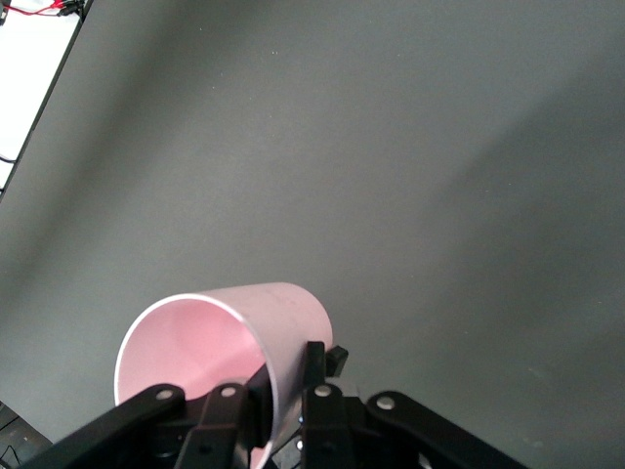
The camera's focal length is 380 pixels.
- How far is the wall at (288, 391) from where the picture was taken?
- It's about 13.5 cm away.
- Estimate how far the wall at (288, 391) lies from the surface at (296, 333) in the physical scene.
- About 2.5 cm.
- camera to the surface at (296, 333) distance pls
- 15.4 cm.
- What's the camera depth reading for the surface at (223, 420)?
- Approximately 9.8 cm.
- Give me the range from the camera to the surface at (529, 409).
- Around 59.7 cm.
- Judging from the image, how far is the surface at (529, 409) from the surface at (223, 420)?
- I'd say 66.0 cm.
